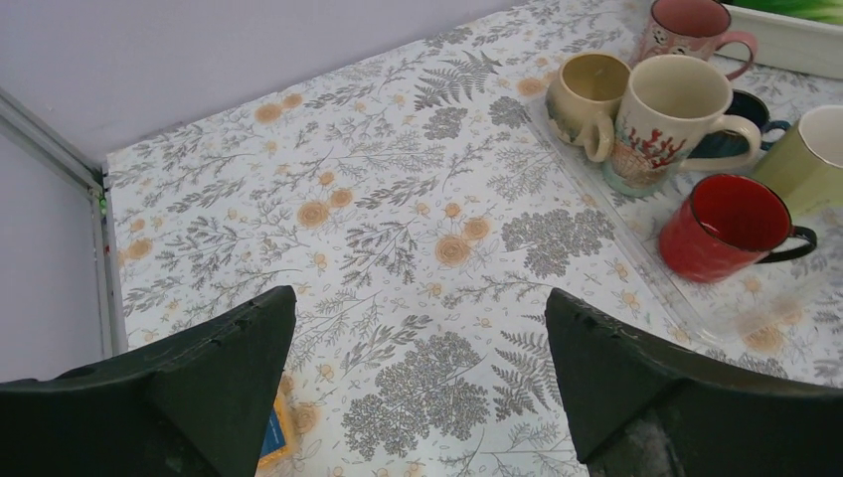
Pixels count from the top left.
Operator: From the wrist camera, does the red mug at (718,213) show up left or right of the gripper?
Robot: right
Operator: In this image, how far are the gripper's fingertips from the handle at (803,233), in meters? Leave out the unit.
Robot: 0.430
